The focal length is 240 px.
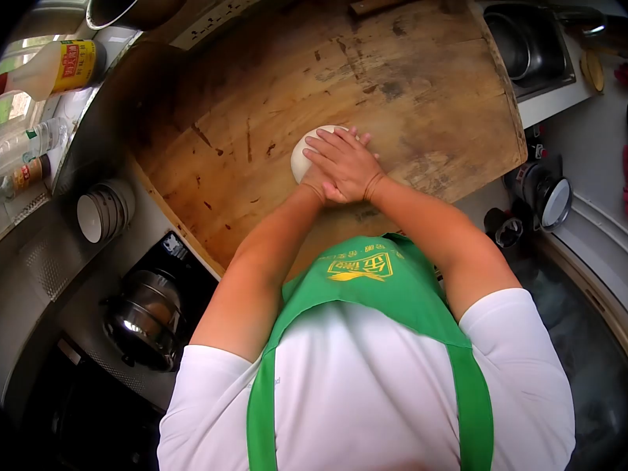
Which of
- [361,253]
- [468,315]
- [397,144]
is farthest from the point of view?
[397,144]

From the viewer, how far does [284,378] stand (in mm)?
181

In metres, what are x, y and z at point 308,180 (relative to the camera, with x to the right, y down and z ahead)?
(-0.010, -0.108, 0.467)

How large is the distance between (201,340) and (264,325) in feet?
0.250

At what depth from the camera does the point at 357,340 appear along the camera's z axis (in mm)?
202

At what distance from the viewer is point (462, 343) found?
173 mm

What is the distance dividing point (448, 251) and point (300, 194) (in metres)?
0.272

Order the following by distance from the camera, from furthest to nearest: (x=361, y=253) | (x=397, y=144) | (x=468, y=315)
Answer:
(x=397, y=144) → (x=361, y=253) → (x=468, y=315)

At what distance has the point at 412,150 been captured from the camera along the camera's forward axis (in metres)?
0.498

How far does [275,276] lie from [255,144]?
0.320m

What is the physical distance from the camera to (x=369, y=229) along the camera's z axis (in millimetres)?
599

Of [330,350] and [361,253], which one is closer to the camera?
[330,350]

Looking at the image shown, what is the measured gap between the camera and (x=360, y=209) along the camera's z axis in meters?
0.579

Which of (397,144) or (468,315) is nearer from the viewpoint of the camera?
(468,315)

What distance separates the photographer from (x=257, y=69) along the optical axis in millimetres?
407

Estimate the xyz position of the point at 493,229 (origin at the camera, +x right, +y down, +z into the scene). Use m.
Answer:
(1.243, -0.041, 1.342)

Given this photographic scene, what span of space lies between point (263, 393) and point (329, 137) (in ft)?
1.354

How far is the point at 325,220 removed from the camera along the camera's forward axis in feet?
1.921

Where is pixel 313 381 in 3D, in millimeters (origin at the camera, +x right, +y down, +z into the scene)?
(-2, 120, 173)

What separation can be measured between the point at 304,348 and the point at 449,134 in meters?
0.537

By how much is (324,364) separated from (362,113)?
18.32 inches

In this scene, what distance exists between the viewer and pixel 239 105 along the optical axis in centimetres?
44.6
